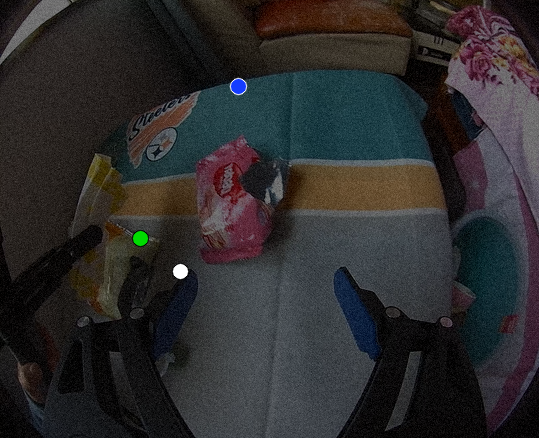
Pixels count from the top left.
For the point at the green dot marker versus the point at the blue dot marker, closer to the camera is the point at the green dot marker.
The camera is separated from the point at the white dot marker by 19.5 cm.
